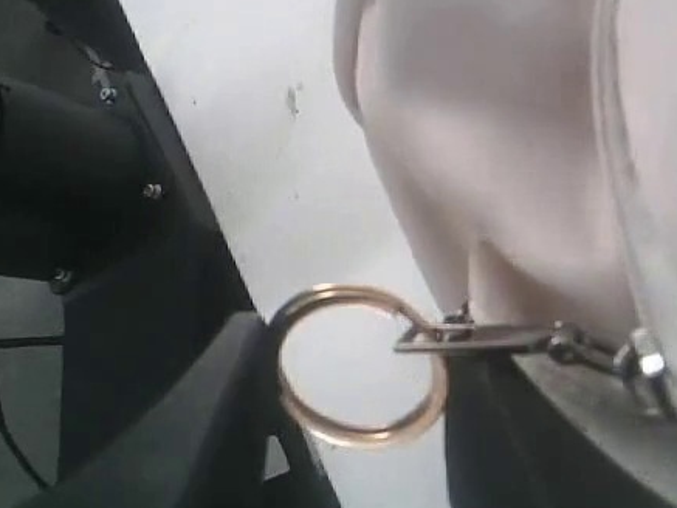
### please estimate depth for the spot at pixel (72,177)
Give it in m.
0.367 meters.

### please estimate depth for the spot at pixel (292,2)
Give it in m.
0.383 meters.

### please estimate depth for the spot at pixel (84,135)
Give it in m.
0.373 meters.

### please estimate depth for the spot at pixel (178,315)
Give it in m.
0.382 meters.

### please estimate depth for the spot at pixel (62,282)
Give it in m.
0.416 meters.

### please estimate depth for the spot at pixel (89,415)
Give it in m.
0.408 meters.

